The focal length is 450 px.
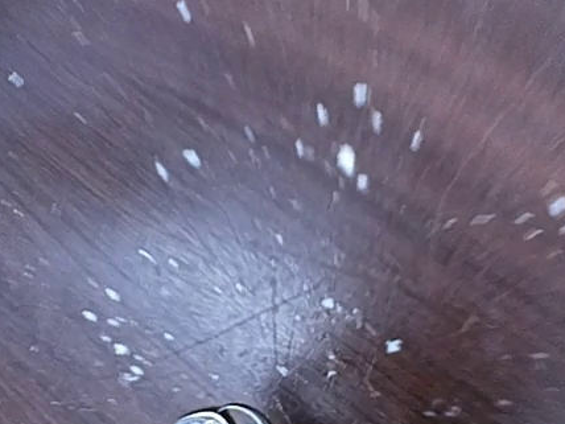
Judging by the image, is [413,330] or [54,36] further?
[54,36]

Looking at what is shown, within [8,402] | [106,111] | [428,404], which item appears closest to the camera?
[428,404]

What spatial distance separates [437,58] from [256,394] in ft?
0.31

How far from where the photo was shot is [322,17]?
0.10 m

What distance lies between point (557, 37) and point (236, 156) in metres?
0.08

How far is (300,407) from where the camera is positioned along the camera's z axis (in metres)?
0.11

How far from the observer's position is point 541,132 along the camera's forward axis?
8.7 cm

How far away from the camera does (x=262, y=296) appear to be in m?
0.11

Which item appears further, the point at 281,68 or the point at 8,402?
the point at 8,402

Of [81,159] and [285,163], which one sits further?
[81,159]

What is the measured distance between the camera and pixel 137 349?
0.405 feet

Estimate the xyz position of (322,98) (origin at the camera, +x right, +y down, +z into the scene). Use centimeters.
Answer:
(0.9, -2.7, 10.3)

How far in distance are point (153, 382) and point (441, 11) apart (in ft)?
0.41

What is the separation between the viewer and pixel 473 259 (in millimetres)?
93

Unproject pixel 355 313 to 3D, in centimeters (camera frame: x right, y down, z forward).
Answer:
(1.7, 2.4, 10.2)

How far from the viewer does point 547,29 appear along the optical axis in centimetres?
8.5

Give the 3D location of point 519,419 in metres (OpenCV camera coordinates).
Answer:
(0.058, 0.049, 0.090)

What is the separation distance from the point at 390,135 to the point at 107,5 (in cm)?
9.4

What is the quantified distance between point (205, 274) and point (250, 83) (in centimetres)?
5.0

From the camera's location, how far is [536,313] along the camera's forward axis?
0.09m

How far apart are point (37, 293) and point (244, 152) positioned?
91mm

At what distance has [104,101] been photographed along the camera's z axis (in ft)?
0.41

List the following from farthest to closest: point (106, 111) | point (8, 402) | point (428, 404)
point (8, 402) → point (106, 111) → point (428, 404)
